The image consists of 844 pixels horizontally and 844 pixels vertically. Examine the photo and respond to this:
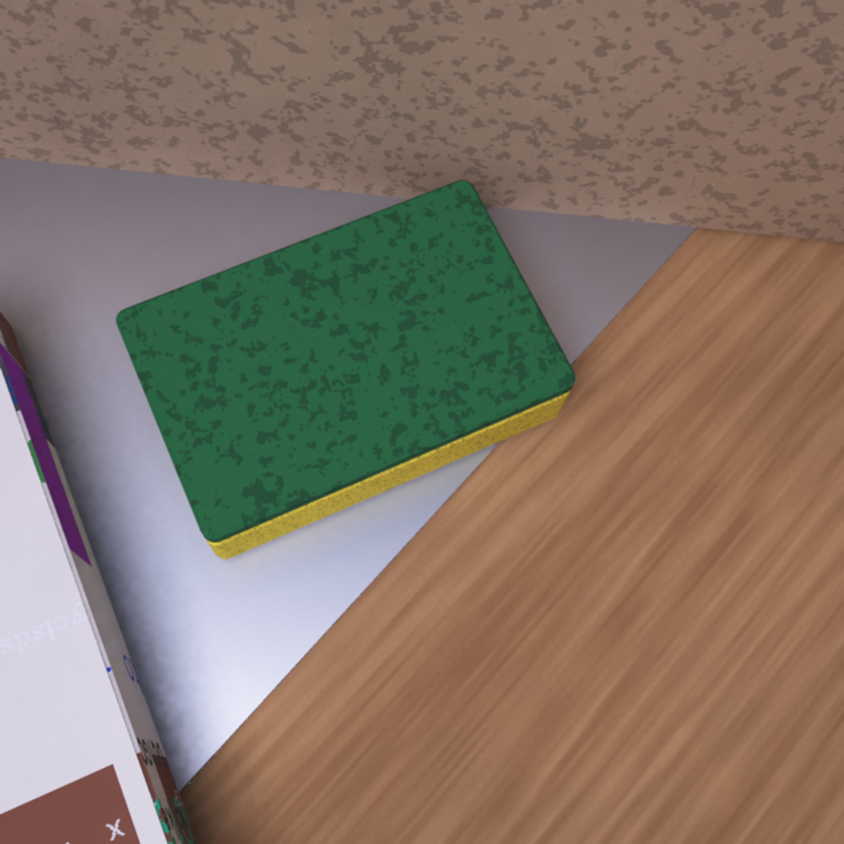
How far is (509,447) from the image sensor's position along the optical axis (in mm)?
314

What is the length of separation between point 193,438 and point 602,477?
11.6cm

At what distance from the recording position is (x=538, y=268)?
13.03 inches

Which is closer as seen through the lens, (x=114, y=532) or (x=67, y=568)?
(x=67, y=568)

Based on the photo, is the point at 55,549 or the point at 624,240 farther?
the point at 624,240

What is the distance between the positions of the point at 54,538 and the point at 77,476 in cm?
4.2

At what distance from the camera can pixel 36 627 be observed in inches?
10.13

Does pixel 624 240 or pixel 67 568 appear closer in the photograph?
pixel 67 568

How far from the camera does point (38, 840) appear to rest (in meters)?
0.242

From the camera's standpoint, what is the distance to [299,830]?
0.278m

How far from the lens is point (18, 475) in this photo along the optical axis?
26.9 cm

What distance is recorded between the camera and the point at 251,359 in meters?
0.288

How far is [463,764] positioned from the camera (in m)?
0.285

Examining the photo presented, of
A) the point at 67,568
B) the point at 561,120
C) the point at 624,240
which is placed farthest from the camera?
the point at 624,240

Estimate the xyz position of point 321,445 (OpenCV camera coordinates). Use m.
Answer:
(-0.026, 0.006, 0.281)

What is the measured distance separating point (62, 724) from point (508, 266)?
0.538ft

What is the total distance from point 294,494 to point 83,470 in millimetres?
69

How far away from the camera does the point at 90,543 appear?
29.8 cm

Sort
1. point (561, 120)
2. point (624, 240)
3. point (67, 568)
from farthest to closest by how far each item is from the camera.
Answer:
point (624, 240)
point (561, 120)
point (67, 568)

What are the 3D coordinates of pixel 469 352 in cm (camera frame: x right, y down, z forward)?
(1.3, -1.9, 29.1)

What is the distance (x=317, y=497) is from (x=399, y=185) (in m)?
0.107

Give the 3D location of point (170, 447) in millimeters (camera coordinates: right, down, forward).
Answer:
(-65, 7, 279)

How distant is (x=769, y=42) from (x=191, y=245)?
0.567ft
